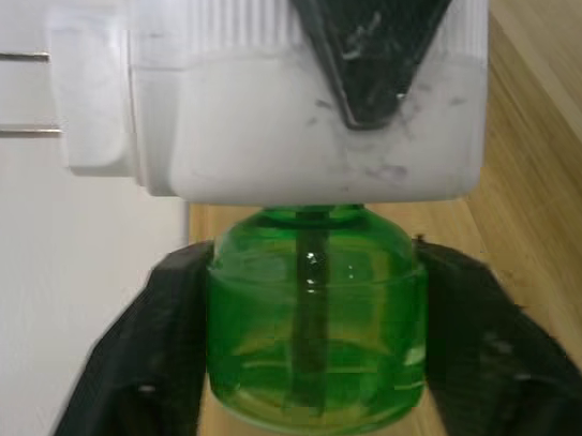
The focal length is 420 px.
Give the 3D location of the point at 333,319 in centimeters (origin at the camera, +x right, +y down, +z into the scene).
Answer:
(0.7, 1.7, 7.1)

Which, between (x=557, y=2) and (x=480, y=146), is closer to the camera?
(x=480, y=146)

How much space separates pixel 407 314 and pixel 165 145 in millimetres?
50

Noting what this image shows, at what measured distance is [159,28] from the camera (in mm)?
58

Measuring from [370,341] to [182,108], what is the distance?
0.049 metres

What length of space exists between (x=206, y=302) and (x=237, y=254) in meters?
0.011

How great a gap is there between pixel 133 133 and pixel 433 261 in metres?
0.057

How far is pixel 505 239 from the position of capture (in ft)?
0.650

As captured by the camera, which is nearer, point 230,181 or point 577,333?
point 230,181

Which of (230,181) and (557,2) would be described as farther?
(557,2)

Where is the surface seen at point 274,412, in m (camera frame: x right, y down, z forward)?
(-0.003, 0.035, 0.076)

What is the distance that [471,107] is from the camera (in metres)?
0.063

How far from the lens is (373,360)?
0.075 m

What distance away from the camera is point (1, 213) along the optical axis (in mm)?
225

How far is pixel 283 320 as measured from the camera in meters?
0.071

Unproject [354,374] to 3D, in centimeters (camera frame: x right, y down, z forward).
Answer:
(1.1, 2.8, 7.5)

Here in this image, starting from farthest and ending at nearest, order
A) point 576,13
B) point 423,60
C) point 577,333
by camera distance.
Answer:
point 576,13 → point 577,333 → point 423,60

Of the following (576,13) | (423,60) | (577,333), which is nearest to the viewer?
(423,60)

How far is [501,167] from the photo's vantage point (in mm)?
215

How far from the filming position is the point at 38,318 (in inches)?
8.65

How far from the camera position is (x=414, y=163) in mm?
61

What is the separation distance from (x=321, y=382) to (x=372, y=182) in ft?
0.122

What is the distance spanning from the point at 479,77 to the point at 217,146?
0.040m
